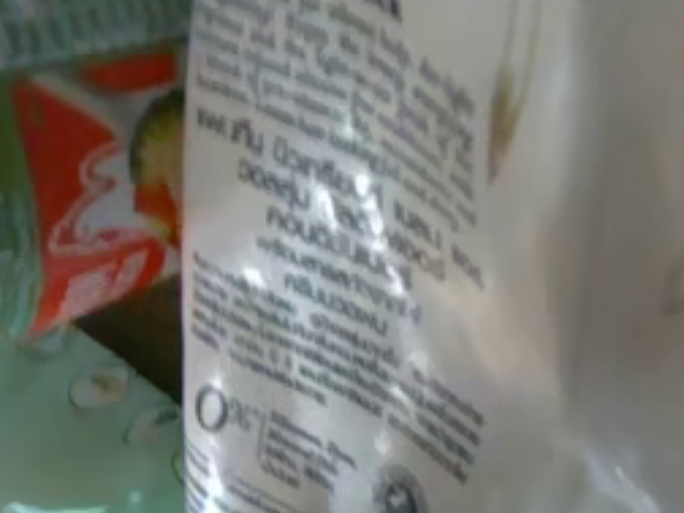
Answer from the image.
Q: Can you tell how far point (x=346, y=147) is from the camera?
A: 0.081 metres, roughly.
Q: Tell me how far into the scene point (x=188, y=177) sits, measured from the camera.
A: 0.095 metres or so.
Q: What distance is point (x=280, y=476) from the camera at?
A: About 0.098 metres.
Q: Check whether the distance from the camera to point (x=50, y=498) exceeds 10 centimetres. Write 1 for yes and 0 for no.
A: 1
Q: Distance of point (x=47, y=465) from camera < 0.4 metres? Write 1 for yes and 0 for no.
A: 1
